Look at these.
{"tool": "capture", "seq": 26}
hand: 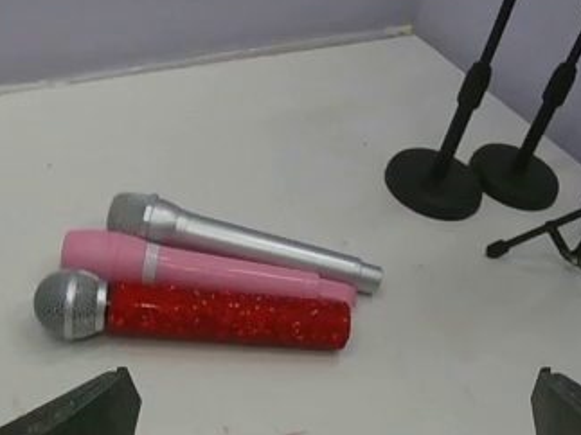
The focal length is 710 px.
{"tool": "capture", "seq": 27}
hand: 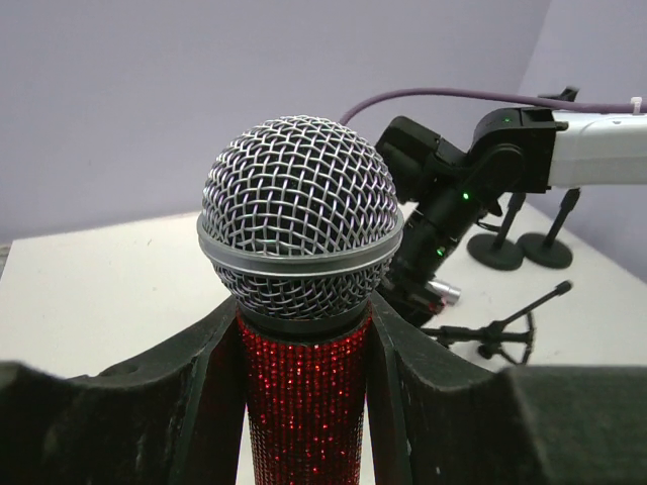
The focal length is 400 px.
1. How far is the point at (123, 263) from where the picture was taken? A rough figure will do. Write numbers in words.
Six hundred seventy-nine millimetres.
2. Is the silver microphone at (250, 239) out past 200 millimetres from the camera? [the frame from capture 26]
Yes.
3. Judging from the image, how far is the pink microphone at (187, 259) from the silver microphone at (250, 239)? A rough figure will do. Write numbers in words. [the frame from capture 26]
Sixty millimetres.
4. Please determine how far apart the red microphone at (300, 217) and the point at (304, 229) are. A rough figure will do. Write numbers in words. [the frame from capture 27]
Three millimetres.
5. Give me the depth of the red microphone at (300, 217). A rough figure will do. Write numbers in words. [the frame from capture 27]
Eighty-four millimetres.
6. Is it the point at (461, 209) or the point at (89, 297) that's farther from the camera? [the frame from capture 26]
The point at (461, 209).
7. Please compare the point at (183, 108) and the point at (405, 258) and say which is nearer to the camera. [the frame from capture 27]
The point at (405, 258).
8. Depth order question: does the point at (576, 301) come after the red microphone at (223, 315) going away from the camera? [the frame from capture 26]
Yes.
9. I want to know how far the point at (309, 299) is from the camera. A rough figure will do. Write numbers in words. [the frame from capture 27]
Ninety-two millimetres.
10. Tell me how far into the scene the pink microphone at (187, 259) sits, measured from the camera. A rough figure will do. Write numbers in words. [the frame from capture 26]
Five hundred seventy millimetres.
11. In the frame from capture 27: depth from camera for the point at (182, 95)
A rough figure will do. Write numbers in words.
Six hundred ninety millimetres.
